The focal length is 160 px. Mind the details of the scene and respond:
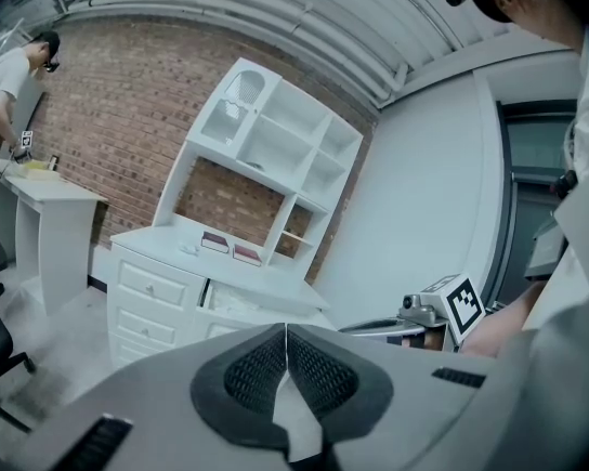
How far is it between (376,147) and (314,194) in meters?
0.842

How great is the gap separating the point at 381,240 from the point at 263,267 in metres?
0.824

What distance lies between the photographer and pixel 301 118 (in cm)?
114.8

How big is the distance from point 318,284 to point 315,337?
1.435m

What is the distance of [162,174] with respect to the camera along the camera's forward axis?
0.941m

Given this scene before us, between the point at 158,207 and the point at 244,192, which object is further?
the point at 244,192

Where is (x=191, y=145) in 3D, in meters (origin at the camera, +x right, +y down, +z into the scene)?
(-0.575, -0.516, 0.773)

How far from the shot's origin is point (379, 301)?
933 millimetres

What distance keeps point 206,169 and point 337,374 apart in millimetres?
1293

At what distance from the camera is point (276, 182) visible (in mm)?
958

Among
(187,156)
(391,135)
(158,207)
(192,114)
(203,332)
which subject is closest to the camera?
(203,332)

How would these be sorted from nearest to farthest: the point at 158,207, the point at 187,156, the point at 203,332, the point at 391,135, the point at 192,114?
the point at 203,332 → the point at 158,207 → the point at 187,156 → the point at 192,114 → the point at 391,135

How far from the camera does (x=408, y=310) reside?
8.02 inches

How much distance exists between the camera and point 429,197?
2.880 feet

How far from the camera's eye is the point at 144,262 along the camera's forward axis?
461mm

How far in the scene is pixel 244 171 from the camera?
988 millimetres

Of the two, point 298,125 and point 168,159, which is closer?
point 168,159

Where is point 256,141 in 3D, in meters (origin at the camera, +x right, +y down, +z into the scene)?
(-0.269, -0.679, 1.078)

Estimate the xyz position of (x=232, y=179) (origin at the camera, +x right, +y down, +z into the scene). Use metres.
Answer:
(-0.448, -0.414, 1.121)

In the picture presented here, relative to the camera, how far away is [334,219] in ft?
4.916

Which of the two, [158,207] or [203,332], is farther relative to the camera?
[158,207]

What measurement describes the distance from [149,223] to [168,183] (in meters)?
0.477

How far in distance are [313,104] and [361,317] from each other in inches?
58.66
